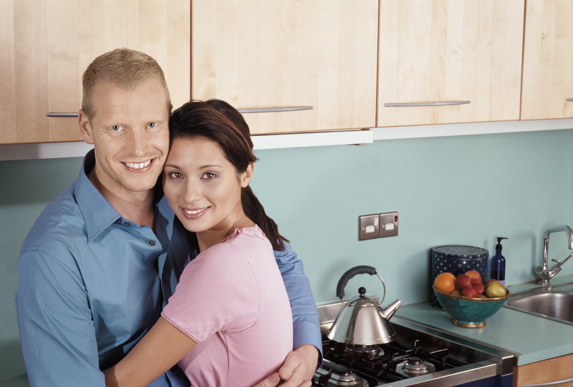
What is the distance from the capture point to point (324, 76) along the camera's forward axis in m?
1.67

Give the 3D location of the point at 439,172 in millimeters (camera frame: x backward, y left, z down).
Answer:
(-2557, -644, -87)

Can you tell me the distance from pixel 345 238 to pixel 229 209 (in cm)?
106

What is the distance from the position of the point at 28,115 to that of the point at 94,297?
41 cm

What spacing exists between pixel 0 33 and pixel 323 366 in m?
1.34

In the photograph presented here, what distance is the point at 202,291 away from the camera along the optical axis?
1.15 m

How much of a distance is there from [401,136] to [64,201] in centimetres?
118

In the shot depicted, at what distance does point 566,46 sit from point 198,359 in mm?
1733

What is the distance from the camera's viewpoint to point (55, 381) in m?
1.10

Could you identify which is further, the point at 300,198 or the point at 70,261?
the point at 300,198

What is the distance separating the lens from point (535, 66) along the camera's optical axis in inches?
83.4

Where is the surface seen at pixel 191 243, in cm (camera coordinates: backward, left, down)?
(-151, 24, 12)

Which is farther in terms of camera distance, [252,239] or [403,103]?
[403,103]

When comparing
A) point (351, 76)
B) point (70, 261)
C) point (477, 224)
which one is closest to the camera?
point (70, 261)

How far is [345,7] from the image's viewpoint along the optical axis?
1679mm

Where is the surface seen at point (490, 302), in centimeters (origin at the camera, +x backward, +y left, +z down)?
(-214, -72, 38)

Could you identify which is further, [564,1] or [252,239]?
[564,1]

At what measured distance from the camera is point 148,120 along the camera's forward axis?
4.03 ft

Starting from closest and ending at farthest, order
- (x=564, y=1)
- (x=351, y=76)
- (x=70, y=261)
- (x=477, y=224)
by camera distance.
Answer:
(x=70, y=261) → (x=351, y=76) → (x=564, y=1) → (x=477, y=224)

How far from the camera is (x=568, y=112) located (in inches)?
88.0

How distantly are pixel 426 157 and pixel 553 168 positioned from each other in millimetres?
793

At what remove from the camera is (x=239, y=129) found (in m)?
1.32

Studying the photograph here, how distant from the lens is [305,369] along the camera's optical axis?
4.51ft
